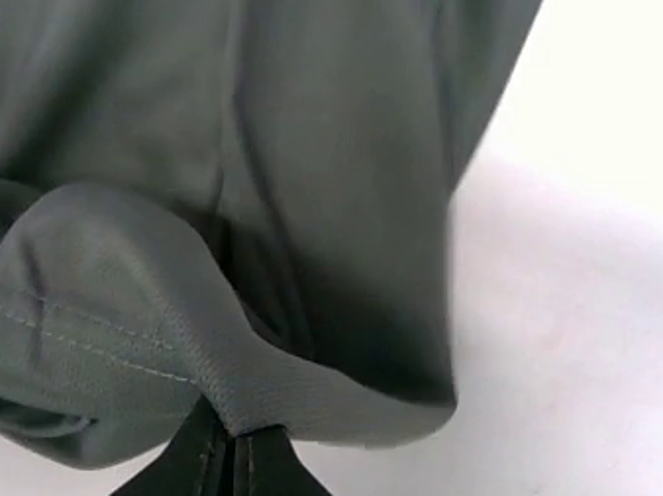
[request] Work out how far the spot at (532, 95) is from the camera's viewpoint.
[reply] 23.8 cm
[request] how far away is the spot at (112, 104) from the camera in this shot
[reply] 26.4 cm
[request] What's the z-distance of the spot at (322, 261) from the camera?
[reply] 25.5 cm
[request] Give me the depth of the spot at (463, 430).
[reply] 26.2 cm
